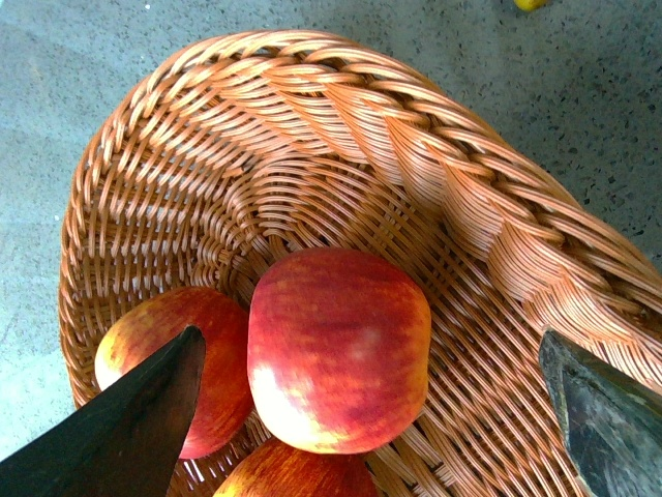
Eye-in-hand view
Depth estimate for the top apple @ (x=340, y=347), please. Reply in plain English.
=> Maybe 0.128 m.
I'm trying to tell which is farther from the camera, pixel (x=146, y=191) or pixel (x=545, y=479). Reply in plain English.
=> I think pixel (x=146, y=191).
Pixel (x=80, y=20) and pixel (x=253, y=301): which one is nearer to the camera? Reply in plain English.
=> pixel (x=253, y=301)
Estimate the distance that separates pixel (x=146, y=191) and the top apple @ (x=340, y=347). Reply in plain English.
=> Best guess: 0.152 m.
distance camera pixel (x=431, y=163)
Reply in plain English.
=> Pixel (x=431, y=163) sits about 0.136 m away.
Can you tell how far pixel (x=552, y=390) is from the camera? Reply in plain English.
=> That's 0.095 m.
